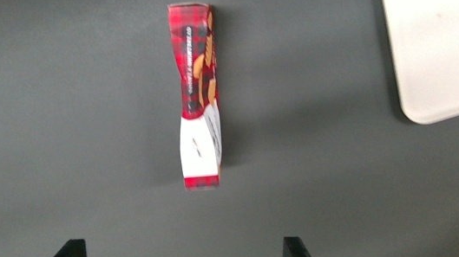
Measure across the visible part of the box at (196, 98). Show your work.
True size: about 20.6 cm
Edges: (189, 3), (204, 186)
Size in the image = sqrt((204 - 189)^2 + (186 - 3)^2) = 184 px
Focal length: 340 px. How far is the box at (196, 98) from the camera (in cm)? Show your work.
Distance from the camera = focal length * true size / size in the image = 340 * 20.6 / 184 = 38.1 cm
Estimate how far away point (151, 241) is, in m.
0.539
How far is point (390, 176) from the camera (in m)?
0.494
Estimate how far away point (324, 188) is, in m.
0.502
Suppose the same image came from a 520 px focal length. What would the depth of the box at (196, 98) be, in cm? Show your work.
Distance from the camera = focal length * true size / size in the image = 520 * 20.6 / 184 = 58.2 cm
